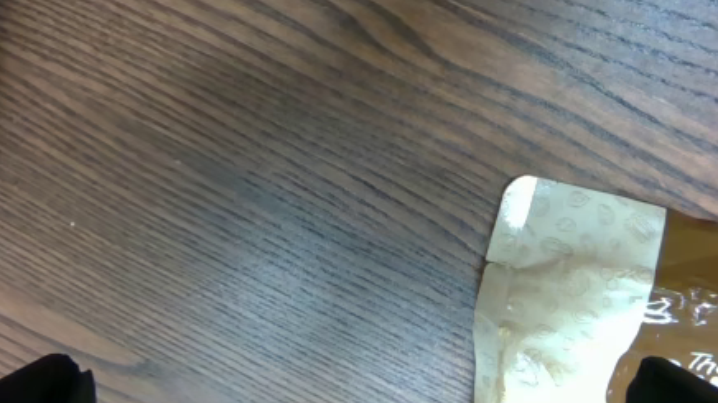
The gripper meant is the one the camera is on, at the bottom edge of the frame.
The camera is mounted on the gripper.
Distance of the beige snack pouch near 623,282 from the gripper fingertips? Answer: Distance is 4.2 in.
